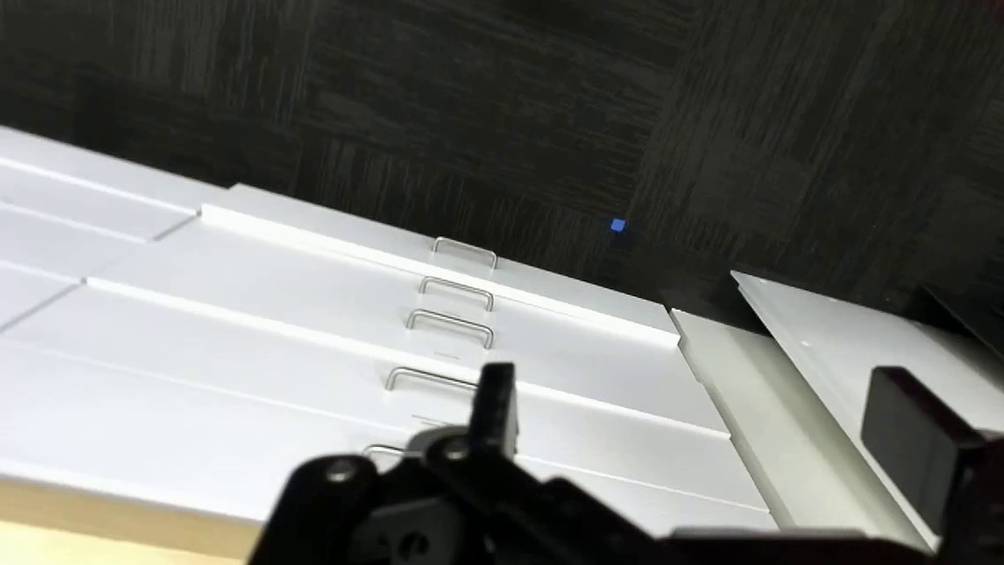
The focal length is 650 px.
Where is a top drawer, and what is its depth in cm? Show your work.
Location: (262, 214)
Opposite edges: (209, 200), (672, 325)
Size in the image = sqrt((672 - 209)^2 + (325 - 200)^2) = 480 px
Physical size: about 77.0 cm
Distance = focal length * physical size / size in the image = 650 * 77.0 / 480 = 104.3 cm
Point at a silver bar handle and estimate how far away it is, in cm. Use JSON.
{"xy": [423, 313], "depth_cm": 85.9}
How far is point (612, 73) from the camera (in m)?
1.179
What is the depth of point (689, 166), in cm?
126.0
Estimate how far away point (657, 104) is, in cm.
120.8
